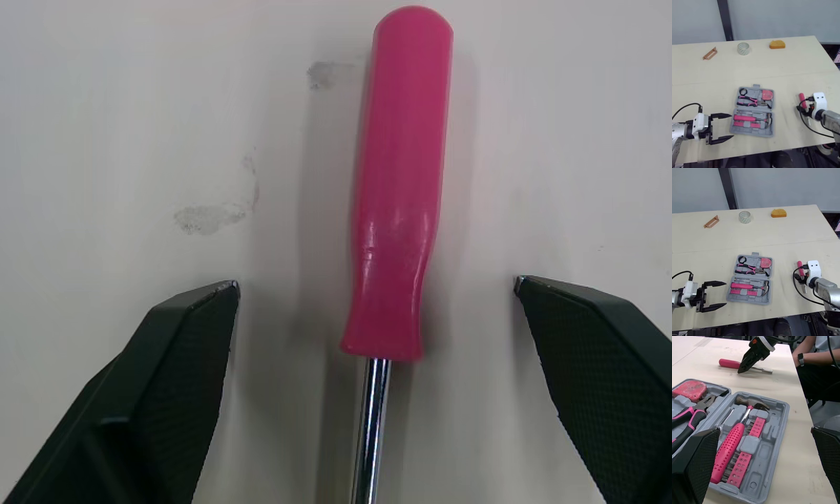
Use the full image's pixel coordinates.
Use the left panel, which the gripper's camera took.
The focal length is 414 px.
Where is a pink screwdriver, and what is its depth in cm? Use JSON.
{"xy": [398, 179], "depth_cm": 9.1}
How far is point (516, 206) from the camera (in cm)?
10.2
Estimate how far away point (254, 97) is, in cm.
11.3
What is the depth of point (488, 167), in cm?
10.4
